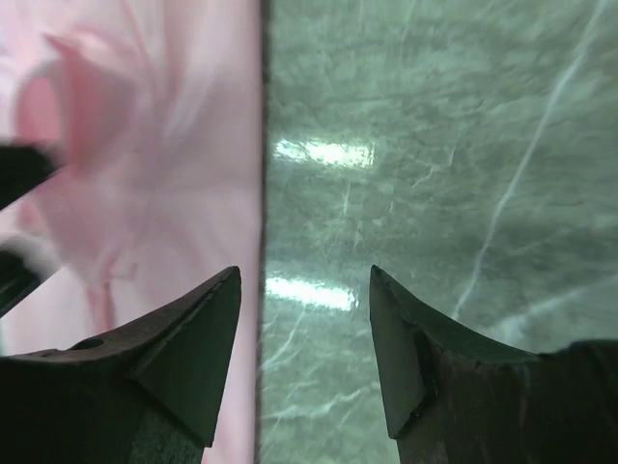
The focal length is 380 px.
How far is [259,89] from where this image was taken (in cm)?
21.3

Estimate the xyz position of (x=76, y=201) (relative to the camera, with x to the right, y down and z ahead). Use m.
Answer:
(-0.169, -0.020, 0.264)

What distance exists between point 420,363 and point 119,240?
9.73 inches

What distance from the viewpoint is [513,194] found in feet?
0.60

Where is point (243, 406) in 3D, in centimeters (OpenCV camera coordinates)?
(-4.9, 11.8, 25.2)

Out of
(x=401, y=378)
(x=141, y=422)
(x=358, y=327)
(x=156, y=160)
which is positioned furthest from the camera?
(x=156, y=160)

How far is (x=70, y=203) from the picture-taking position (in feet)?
0.86

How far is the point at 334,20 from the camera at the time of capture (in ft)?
0.64

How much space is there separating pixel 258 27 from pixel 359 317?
0.562 feet

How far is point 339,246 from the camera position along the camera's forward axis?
214 mm

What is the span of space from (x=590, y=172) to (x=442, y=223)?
2.69 inches

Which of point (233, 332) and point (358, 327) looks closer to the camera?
point (233, 332)

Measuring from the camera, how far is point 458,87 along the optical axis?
182 mm

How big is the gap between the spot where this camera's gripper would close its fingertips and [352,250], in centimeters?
6.8

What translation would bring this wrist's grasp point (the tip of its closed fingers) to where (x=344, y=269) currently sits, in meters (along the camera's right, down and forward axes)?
(0.021, 0.004, 0.066)

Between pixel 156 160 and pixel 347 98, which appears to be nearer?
pixel 347 98

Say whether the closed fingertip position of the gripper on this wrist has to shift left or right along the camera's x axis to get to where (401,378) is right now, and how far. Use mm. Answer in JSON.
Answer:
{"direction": "right", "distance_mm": 25}

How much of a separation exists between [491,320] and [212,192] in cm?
17.3

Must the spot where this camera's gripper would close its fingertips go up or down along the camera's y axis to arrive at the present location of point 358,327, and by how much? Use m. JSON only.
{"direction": "down", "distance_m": 0.037}

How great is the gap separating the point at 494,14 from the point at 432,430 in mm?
180

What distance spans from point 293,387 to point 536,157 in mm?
189

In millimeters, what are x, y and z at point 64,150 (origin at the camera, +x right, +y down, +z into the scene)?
(-171, -54, 253)

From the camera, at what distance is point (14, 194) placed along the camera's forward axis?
6.87 inches

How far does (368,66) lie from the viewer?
19.3 cm

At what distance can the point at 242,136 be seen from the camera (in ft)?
0.72

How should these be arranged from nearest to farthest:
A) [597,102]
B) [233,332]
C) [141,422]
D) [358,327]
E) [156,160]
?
[141,422]
[233,332]
[597,102]
[358,327]
[156,160]
